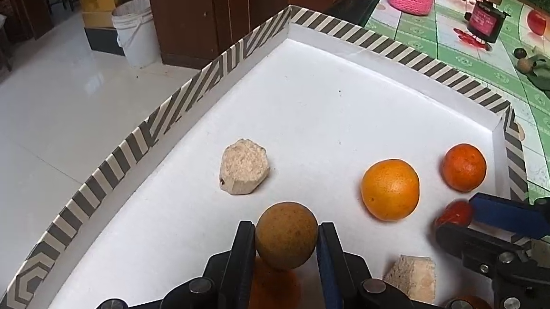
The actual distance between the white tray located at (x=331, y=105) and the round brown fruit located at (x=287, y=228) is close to 13 centimetres.
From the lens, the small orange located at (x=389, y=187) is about 14 centimetres away.
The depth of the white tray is 22 centimetres.
